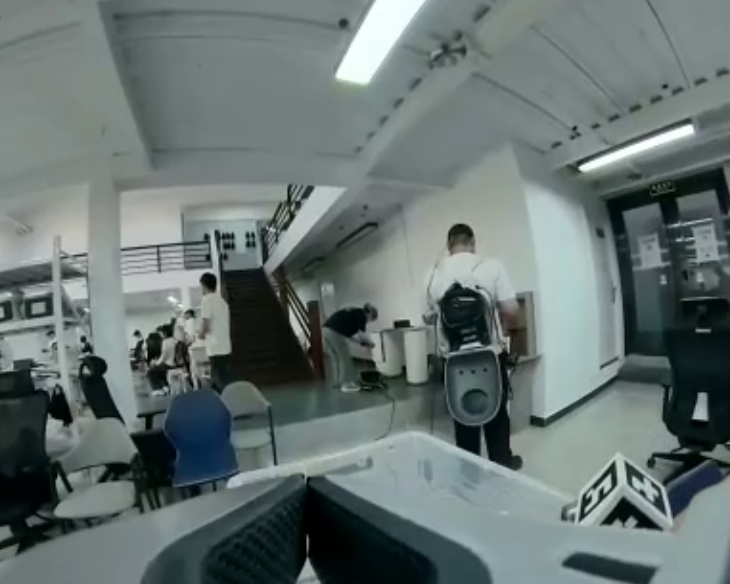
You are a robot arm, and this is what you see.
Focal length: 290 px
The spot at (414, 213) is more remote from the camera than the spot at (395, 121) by 1.71 m.
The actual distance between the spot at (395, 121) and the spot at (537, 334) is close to 2.25 m.
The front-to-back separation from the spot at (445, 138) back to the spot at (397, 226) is 1.55 m.
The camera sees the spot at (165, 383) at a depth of 3.68 m.
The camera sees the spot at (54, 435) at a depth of 1.01 m.
